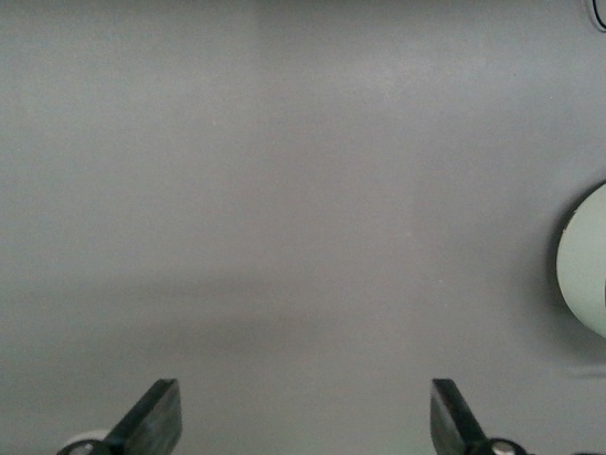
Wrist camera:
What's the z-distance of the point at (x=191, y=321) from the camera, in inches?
approx. 25.1in

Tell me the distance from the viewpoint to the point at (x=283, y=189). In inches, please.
approx. 23.5in

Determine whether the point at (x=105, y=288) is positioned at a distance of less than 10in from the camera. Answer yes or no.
no

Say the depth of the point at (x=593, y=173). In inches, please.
approx. 22.5in

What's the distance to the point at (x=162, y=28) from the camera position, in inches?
approx. 22.3in

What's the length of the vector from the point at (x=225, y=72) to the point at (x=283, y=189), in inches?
approx. 6.7in

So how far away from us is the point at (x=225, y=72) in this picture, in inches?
approx. 22.6in

